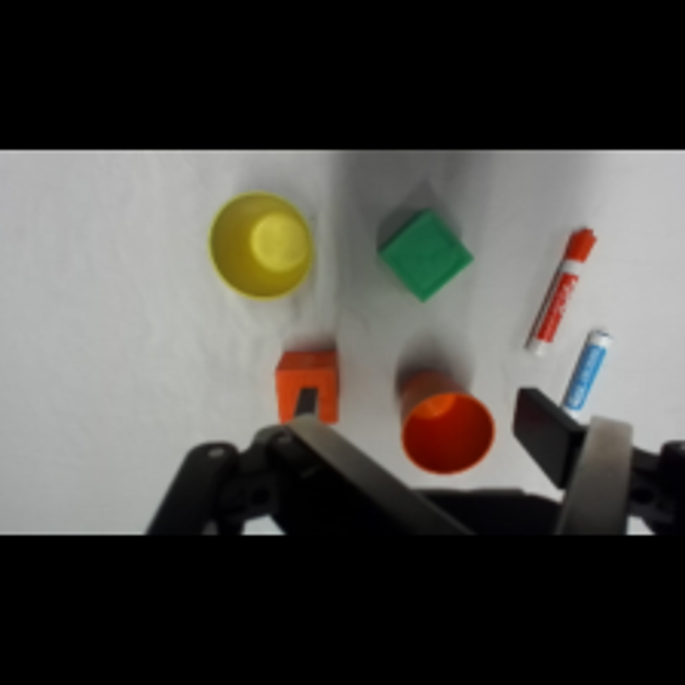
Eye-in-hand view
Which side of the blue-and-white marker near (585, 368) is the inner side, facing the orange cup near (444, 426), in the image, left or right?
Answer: left
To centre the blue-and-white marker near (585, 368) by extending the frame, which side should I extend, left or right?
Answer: right
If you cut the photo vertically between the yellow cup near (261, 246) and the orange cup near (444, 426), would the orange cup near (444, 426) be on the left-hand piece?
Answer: no
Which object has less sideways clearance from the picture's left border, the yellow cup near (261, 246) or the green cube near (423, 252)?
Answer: the yellow cup
